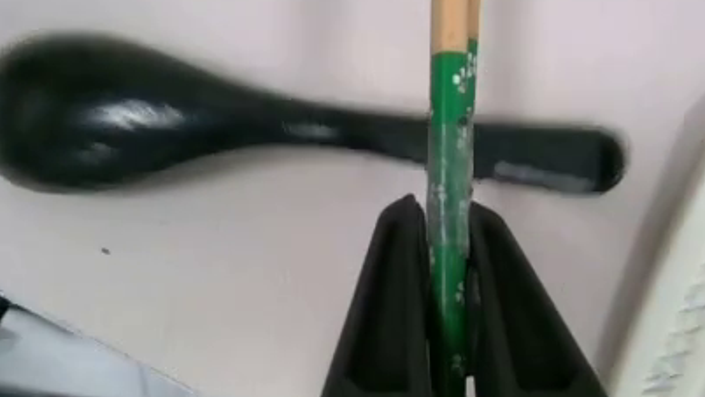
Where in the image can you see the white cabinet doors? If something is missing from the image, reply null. null
Pixel column 37, row 171 — depth, in m? A rough figure will do. 0.15
Could you check which is nearer to the camera, pixel column 118, row 276 or the black spoon at column 176, row 111? If something is missing from the image, reply null. black spoon at column 176, row 111
